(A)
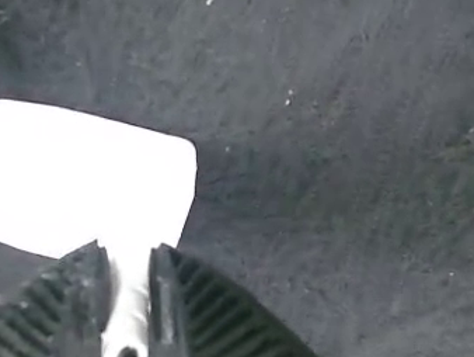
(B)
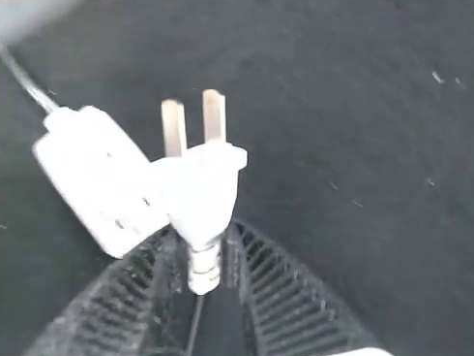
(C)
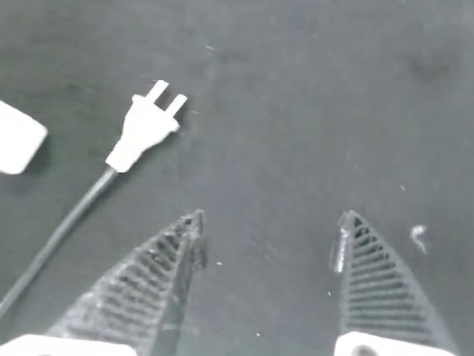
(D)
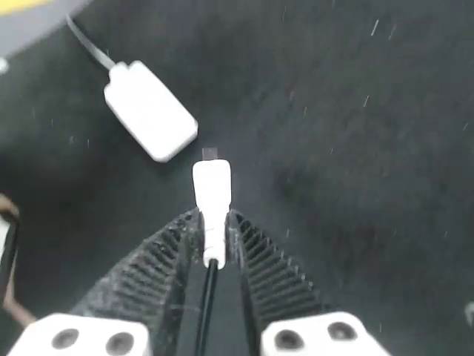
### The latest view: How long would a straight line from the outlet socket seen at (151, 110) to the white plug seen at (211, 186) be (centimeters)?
Measured in 3D, the distance from the outlet socket seen at (151, 110) to the white plug seen at (211, 186) is 8.1 cm.

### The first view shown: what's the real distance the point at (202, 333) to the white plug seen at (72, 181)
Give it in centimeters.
The vector from the point at (202, 333) to the white plug seen at (72, 181) has a length of 5.6 cm.

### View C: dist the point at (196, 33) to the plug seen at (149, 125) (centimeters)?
The direct distance between the point at (196, 33) and the plug seen at (149, 125) works out to 5.9 cm.

